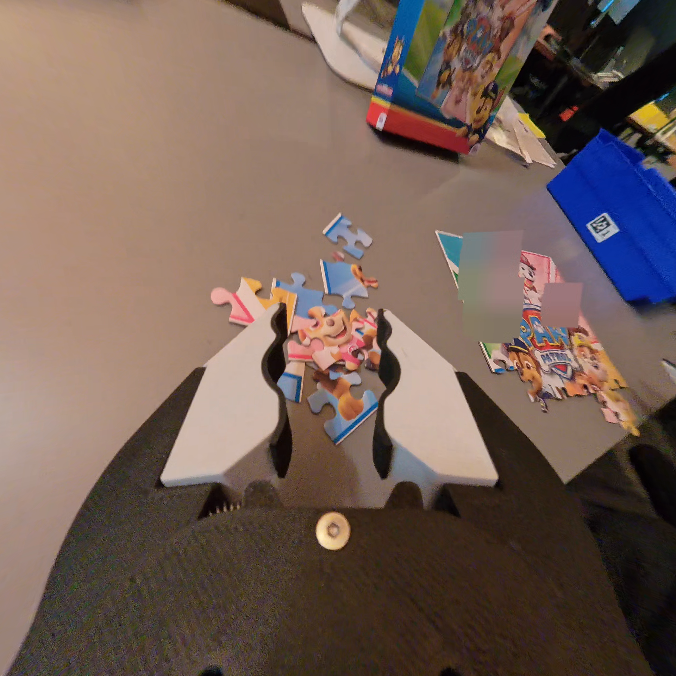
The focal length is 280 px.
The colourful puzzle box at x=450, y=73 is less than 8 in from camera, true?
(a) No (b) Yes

(a)

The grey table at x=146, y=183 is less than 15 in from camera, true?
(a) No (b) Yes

(b)

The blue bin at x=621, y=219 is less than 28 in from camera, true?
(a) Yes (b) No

(a)

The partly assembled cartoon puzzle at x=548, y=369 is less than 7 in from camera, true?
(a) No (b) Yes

(a)

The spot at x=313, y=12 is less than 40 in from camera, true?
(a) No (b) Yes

(b)

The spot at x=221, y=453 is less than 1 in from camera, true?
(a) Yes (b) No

(b)

